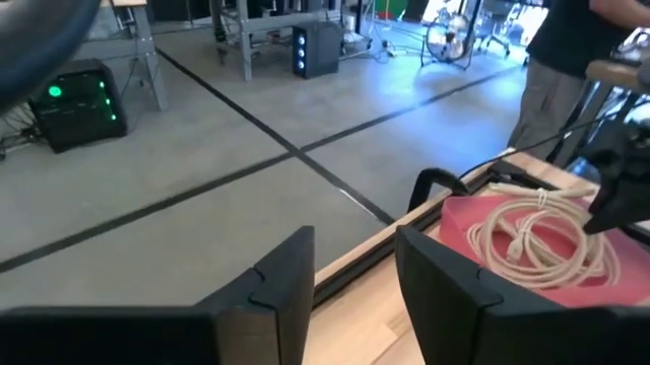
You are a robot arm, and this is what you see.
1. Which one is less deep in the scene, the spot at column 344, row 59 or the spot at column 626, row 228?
the spot at column 626, row 228
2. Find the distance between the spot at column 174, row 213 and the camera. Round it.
around 1.8 metres
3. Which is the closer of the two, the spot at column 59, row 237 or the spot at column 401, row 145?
the spot at column 59, row 237
